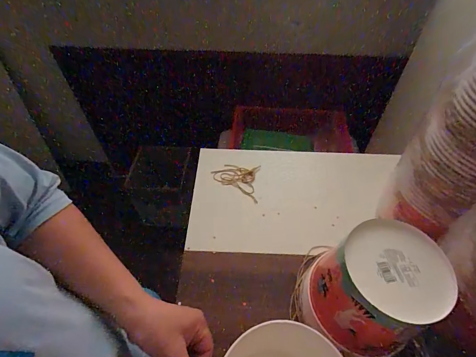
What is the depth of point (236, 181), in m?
0.654
